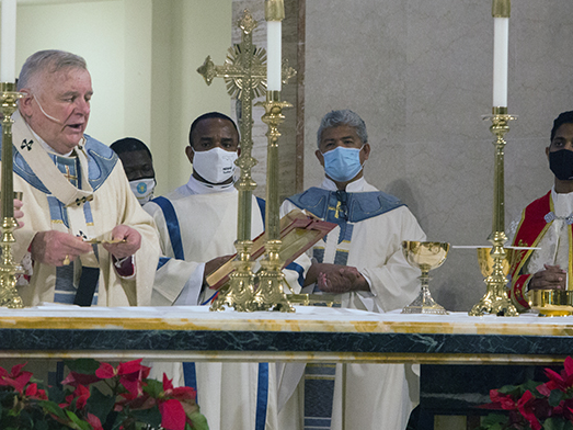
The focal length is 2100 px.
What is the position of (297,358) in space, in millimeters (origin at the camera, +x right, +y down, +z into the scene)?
(28, 364, 5360)

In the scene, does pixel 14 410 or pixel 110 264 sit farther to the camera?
pixel 110 264

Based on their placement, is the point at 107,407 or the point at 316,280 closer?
the point at 107,407

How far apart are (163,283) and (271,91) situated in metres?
3.11

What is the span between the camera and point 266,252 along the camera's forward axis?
6.21 m

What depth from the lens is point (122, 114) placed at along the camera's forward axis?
79.9 ft

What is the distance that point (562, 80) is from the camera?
12720mm

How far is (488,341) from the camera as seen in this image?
553cm

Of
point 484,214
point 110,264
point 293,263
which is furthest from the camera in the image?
point 484,214

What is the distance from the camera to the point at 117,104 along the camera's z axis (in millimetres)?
24474

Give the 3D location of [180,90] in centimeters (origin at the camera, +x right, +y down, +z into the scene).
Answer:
(-120, -141, 2382)

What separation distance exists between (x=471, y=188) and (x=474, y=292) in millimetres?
651

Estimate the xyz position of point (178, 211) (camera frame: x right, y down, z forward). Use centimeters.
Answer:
(-54, -2, 1040)

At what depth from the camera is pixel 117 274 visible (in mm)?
8114

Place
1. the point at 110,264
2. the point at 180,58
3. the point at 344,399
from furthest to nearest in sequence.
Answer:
1. the point at 180,58
2. the point at 110,264
3. the point at 344,399

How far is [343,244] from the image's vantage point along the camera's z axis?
11.4 metres

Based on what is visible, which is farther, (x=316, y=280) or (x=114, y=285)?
(x=316, y=280)

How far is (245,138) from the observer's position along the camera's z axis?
6336 mm

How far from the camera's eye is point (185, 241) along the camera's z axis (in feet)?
33.6

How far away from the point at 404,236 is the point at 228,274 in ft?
15.7

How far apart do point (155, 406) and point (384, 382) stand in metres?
0.75

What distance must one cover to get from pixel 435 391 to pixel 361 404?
11.5 inches

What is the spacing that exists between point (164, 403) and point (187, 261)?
4532 millimetres
